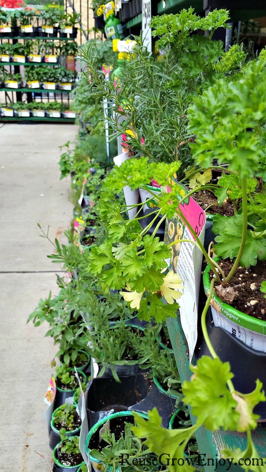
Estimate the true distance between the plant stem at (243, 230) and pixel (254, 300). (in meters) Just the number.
0.060
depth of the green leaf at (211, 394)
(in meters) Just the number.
0.400
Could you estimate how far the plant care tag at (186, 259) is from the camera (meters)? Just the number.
0.535
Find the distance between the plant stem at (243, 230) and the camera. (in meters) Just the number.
0.476
